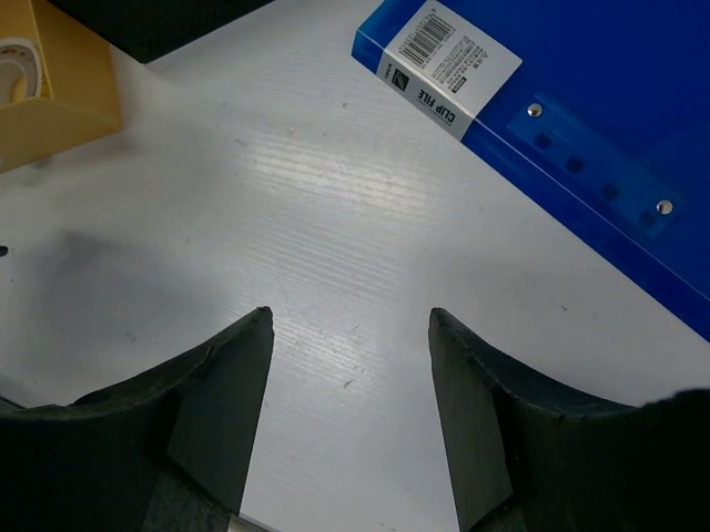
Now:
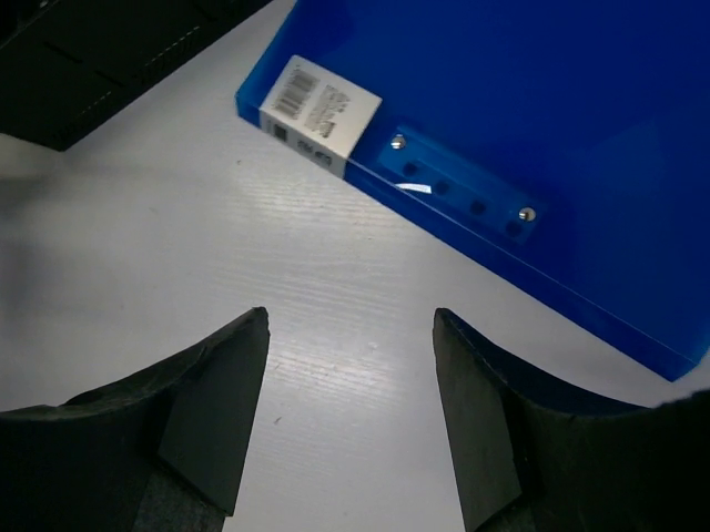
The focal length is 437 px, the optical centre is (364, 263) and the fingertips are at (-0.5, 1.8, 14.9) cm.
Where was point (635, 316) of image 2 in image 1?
out of view
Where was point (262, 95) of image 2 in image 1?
[389, 36]
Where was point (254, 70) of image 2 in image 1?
[382, 5]
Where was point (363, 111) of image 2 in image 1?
[499, 70]
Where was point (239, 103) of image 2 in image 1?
[357, 41]
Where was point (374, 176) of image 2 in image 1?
[502, 142]
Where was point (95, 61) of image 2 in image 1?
out of view
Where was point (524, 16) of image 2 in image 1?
out of view
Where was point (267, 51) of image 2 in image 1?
out of view
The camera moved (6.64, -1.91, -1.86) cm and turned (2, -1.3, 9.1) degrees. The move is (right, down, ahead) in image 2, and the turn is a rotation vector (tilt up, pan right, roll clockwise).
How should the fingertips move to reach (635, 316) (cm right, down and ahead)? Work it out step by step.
Match in image 1: out of view, so can't triangulate
Estimated depth ≈ 23.0 cm
Right of the camera = (x − centre x) × depth / focal length = (635 − 364) × 23.0 / 437 = 14.3 cm
Down from the camera = (y − centre y) × depth / focal length = (316 − 263) × 23.0 / 437 = 2.8 cm
From the fingertips = (right, down, depth) − fingertips = (14.3, 2.8, 23.0) − (-0.5, 1.8, 14.9) = (14.8, 1.0, 8.1) cm
Would closing now pinch that exact spot? no
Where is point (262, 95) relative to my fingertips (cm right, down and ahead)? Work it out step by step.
Match in image 1: (389, 36)
Lens distortion: small
Without the rotation = (389, 36) rotated by (-2, 1.3, -9.1) degrees = (364, 53)
Shift in x = 364 − 262 = 102 px
Pixels from centre = 364 − 364 = 0 px
Depth = (focal length × move right − pixels from centre × move ahead) / shift = (437 × 6.64 − 0 × (-1.86)) / 102 = (2901.68 − 0) / 102 = 2901.68 / 102 = 28.4 cm
Right of the camera = (x − centre x) × depth / focal length = (262 − 364) × 28.4 / 437 = -6.6 cm
Down from the camera = (y − centre y) × depth / focal length = (95 − 263) × 28.4 / 437 = -10.9 cm
From the fingertips = (right, down, depth) − fingertips = (-6.6, -10.9, 28.4) − (-0.5, 1.8, 14.9) = (-6.1, -12.7, 13.5) cm
Would closing now pinch that exact spot? no
